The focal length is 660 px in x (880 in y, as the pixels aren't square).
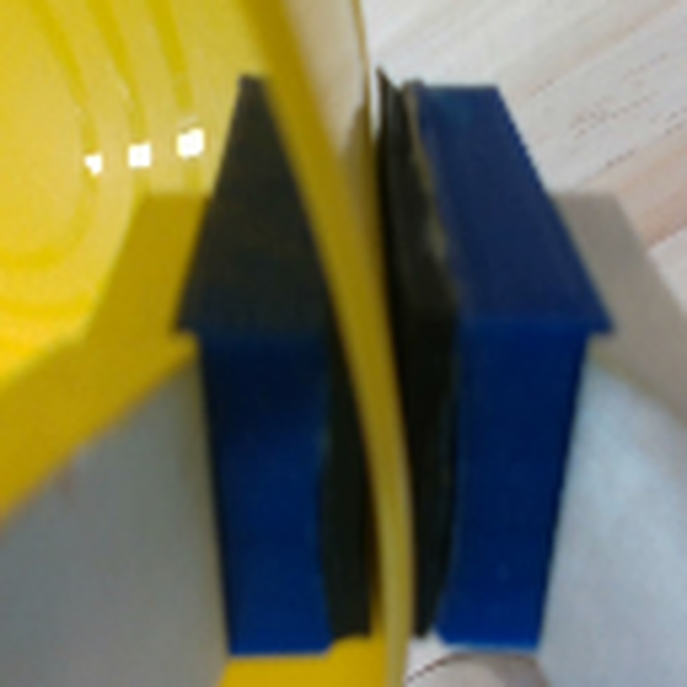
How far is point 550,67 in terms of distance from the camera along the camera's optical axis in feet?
0.771

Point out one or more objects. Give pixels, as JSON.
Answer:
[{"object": "grabber", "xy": [389, 378]}, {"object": "dish", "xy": [110, 244]}]

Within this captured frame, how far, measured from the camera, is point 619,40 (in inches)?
9.10

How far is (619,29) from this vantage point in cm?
23.0

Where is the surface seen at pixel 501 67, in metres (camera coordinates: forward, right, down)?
(0.234, 0.055, -0.072)

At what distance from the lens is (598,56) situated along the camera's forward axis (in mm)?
233

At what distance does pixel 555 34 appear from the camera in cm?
23.0

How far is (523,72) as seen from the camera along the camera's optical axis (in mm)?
235

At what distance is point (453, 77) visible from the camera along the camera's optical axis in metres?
0.234

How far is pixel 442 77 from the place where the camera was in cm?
23.3
